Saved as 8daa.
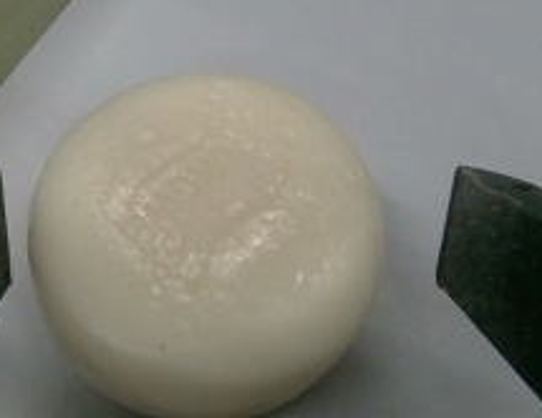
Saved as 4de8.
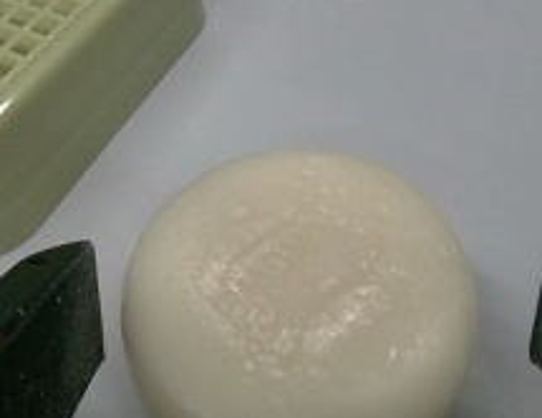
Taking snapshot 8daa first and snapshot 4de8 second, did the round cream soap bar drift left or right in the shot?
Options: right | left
right

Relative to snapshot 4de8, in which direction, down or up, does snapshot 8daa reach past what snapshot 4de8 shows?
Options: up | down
down

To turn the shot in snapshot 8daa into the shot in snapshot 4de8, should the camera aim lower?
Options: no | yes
no

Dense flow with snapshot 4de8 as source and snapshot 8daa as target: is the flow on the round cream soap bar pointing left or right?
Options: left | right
left

